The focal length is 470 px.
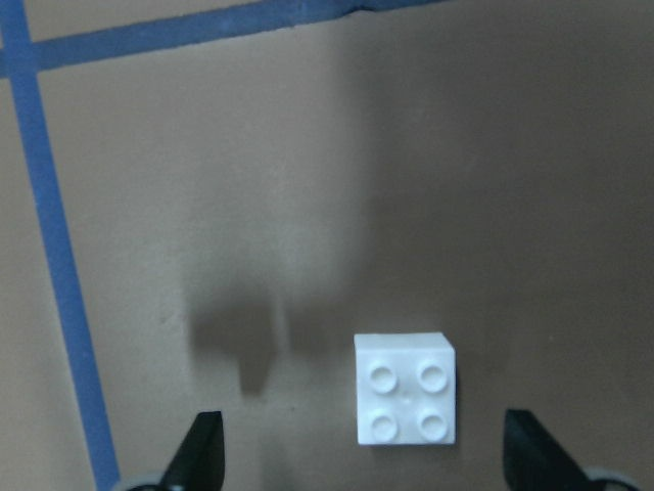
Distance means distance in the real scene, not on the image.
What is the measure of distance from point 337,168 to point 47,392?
133 millimetres

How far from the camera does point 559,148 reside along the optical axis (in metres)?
0.161

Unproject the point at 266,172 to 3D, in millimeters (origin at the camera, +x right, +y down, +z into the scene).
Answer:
(-22, -25, 163)

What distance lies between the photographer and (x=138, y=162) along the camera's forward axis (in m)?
0.163

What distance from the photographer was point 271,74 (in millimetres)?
160

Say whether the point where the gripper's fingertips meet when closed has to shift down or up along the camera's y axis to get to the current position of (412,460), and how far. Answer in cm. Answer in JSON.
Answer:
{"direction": "down", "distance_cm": 2.0}

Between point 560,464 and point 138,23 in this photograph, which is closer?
point 560,464

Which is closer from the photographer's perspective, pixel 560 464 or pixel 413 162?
pixel 560 464

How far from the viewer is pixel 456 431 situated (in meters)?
0.171

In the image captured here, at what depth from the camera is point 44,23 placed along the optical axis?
0.521 feet

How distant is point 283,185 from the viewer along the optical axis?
6.43 inches

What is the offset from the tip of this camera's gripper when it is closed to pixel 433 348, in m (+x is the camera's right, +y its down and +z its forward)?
(0.021, -0.025, -0.008)

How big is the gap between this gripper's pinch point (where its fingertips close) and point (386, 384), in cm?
1.8

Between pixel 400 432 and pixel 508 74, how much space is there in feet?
0.406

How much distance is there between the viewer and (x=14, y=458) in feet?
0.570

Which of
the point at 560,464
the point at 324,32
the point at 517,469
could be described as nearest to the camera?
the point at 560,464

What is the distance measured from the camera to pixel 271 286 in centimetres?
16.7

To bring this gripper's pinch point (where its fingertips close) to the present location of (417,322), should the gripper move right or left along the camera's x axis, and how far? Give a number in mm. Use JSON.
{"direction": "right", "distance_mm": 19}

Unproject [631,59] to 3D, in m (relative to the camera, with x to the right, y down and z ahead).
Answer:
(0.100, -0.062, 0.157)

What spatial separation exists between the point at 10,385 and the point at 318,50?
0.162m

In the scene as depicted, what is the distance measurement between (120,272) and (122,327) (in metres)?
0.020

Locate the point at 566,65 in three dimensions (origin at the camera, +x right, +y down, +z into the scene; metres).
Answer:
(0.079, -0.060, 0.158)

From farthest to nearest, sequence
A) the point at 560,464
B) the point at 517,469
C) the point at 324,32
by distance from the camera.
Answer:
the point at 324,32 → the point at 517,469 → the point at 560,464

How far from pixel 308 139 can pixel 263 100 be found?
2.0cm

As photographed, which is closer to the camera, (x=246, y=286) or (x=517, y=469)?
(x=517, y=469)

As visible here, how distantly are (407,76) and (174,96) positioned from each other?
0.260 ft

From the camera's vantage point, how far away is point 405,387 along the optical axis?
15.2cm
